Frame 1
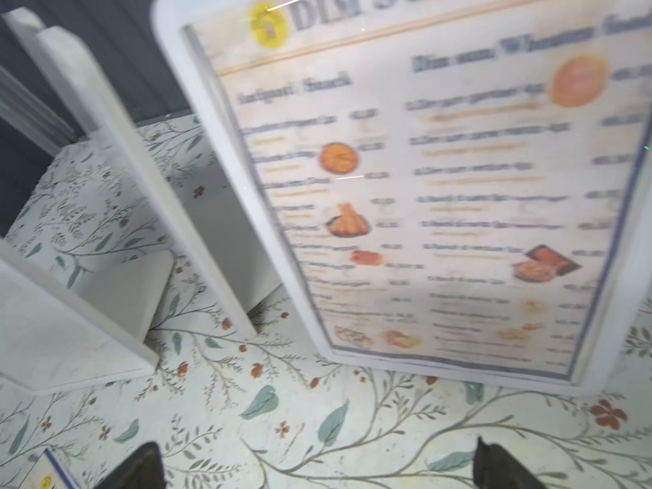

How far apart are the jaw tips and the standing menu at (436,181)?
10.3cm.
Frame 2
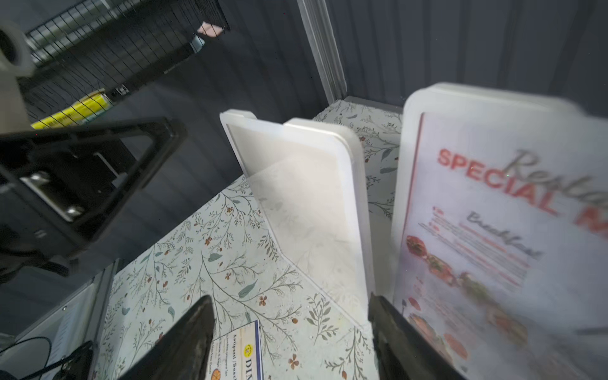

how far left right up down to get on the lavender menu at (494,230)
Right 9.0cm; up 2.8cm.
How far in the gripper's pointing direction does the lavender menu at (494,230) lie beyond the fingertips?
1.6cm.
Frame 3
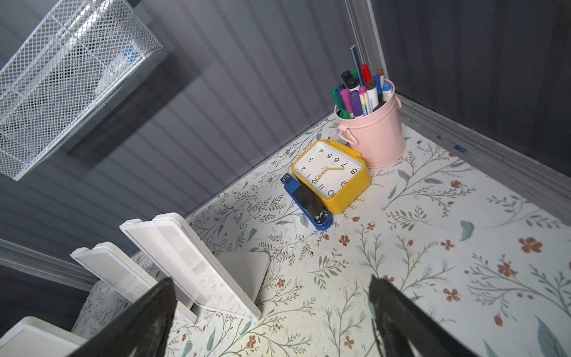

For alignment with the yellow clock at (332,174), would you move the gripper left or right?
Right.
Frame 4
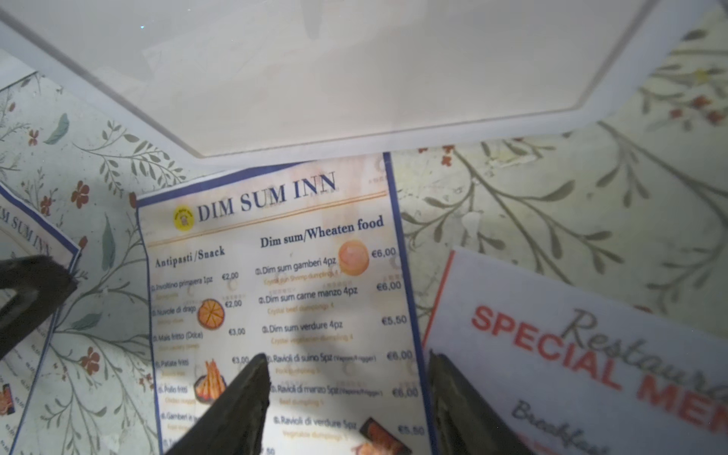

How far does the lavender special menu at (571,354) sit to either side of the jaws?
Right 7.2cm.
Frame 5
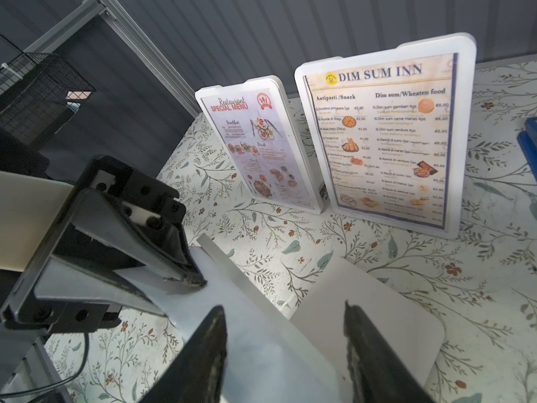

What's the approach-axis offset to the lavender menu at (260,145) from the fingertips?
29.7cm.
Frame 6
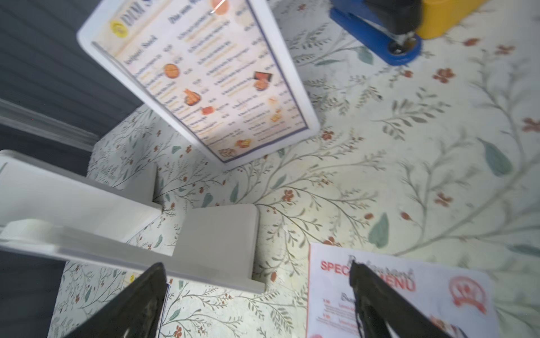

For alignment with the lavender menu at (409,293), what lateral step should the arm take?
Right 13.0cm.
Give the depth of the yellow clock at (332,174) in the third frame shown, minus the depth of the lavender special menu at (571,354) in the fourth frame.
30.4cm.
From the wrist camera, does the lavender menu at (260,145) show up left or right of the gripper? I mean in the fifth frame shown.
Left.
